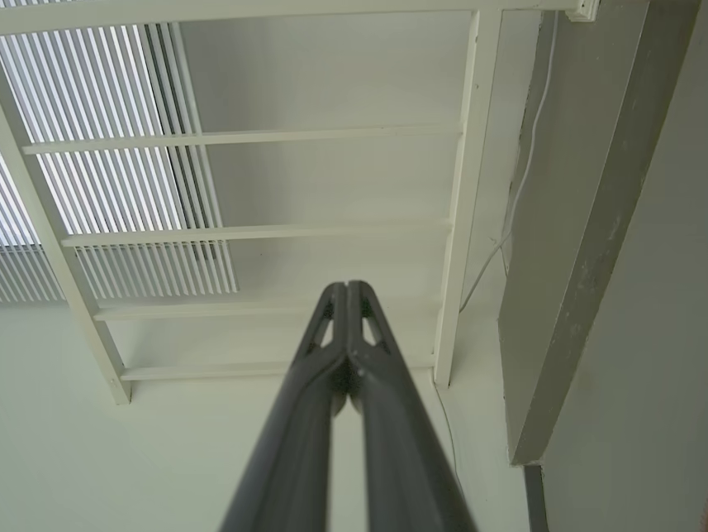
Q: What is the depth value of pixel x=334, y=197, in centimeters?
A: Approximately 103.6 centimeters.
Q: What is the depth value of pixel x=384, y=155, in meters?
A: Around 0.985 meters.
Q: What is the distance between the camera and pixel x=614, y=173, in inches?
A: I'd estimate 25.1 inches.
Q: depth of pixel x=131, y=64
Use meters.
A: The camera is 0.706 meters from pixel x=131, y=64.
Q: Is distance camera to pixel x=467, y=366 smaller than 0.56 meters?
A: No
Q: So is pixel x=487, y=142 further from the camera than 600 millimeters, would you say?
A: Yes
